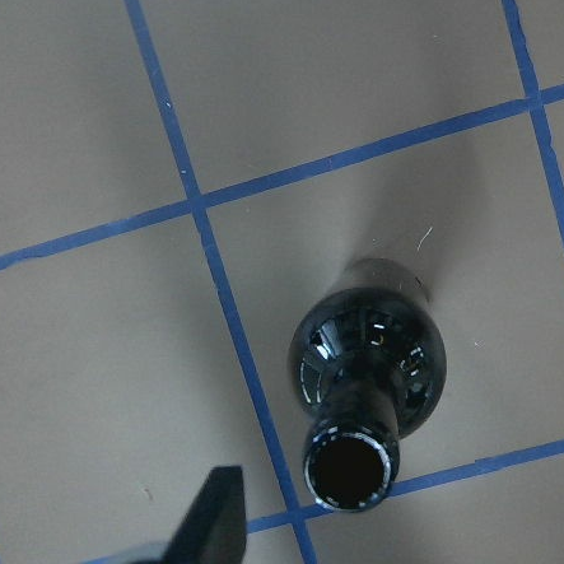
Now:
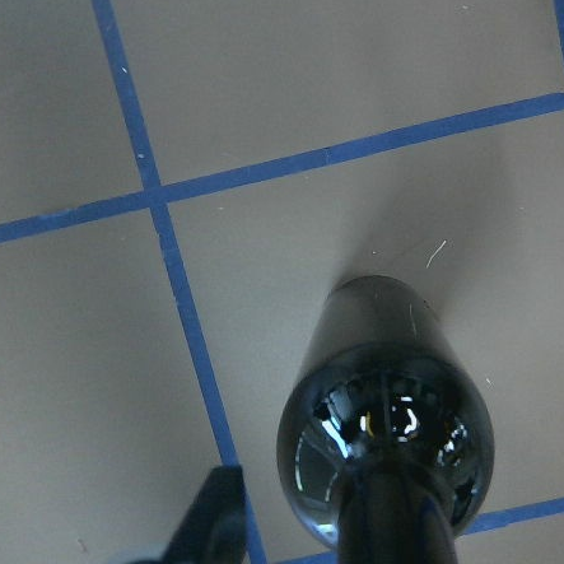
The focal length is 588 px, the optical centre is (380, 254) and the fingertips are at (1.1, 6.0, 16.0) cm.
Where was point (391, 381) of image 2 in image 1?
[368, 314]
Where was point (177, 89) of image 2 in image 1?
[209, 117]
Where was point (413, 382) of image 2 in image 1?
[385, 316]
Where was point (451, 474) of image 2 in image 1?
[407, 378]
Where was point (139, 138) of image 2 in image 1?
[181, 157]
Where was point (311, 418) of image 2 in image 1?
[308, 346]
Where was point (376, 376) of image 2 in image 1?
[356, 310]
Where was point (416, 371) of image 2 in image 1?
[389, 309]
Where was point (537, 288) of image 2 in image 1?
[512, 263]
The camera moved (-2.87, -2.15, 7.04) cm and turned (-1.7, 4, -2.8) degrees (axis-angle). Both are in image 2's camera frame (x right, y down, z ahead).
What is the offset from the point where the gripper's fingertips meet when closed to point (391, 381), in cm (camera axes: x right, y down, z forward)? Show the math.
In image 1: (368, 314)
Lens distortion: small
Without the rotation = (368, 314) rotated by (1.7, -4, 2.8) degrees = (324, 295)
Shift in y = 295 - 381 = -86 px
Pixels from centre = 295 - 254 = 41 px
Depth = (focal length * move down - pixels from centre * move ahead) / shift = (588 * (-2.15) - 41 * 7.04) / (-86) = (-1264.2 - 288.64) / (-86) = -1552.84 / (-86) = 18.1 cm
Right of the camera = (x - centre x) * depth / focal length = (391 - 380) * 18.1 / 588 = 0.3 cm
Down from the camera = (y - centre y) * depth / focal length = (381 - 254) * 18.1 / 588 = 3.9 cm
Offset = (right, down, depth) - fingertips = (0.3, 3.9, 18.1) - (1.1, 6.0, 16.0) = (-0.8, -2.1, 2.1) cm
Between the fingers? no
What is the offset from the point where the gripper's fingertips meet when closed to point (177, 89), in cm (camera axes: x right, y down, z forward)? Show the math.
In image 1: (209, 117)
Lens distortion: small
Without the rotation = (209, 117) rotated by (1.7, -4, 2.8) degrees = (170, 86)
Shift in x = 170 - 177 = -7 px, too small to triangulate
Depth by eye ≈ 31.9 cm
Right of the camera = (x - centre x) * depth / focal length = (177 - 380) * 31.9 / 588 = -11.0 cm
Down from the camera = (y - centre y) * depth / focal length = (89 - 254) * 31.9 / 588 = -9.0 cm
Offset = (right, down, depth) - fingertips = (-11.0, -9.0, 31.9) - (1.1, 6.0, 16.0) = (-12.1, -15.0, 15.9) cm
Between the fingers? no
